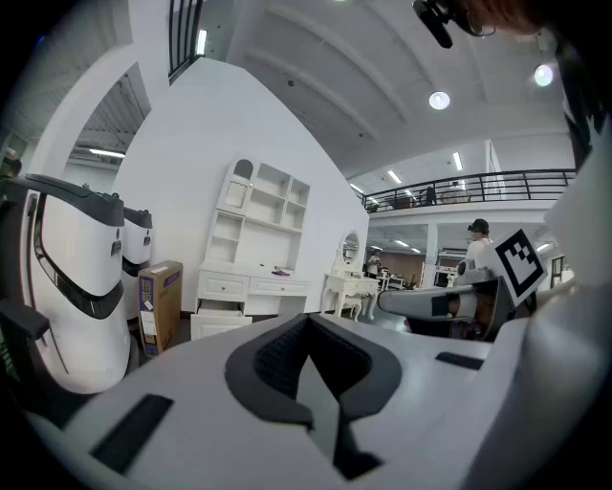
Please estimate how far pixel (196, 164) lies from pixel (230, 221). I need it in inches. 30.2 inches
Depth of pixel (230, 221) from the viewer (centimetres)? 152.0 centimetres
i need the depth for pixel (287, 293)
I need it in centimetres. 127.5 centimetres
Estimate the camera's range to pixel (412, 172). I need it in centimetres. 427.7 centimetres
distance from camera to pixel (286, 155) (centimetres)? 183.6 centimetres
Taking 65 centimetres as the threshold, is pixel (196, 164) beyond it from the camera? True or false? true
